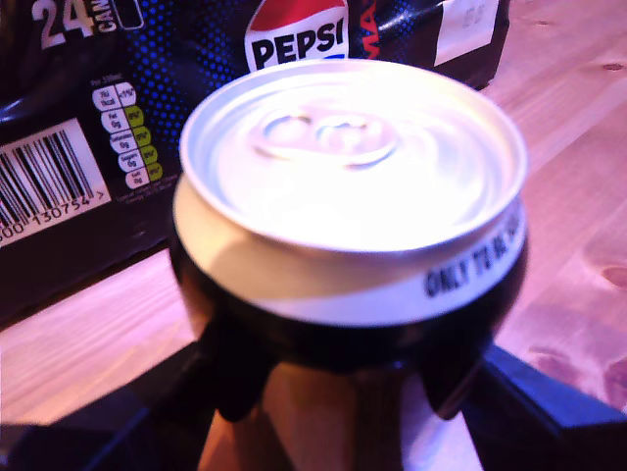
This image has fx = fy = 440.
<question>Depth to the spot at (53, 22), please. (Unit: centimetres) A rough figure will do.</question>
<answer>13 cm.</answer>
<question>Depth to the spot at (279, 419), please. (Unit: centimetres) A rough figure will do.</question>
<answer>8 cm.</answer>
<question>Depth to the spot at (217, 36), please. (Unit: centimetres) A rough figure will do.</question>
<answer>17 cm.</answer>
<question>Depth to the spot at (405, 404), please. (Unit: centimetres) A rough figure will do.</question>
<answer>8 cm.</answer>
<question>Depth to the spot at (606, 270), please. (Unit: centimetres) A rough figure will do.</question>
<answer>20 cm.</answer>
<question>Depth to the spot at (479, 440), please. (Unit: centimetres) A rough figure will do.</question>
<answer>11 cm.</answer>
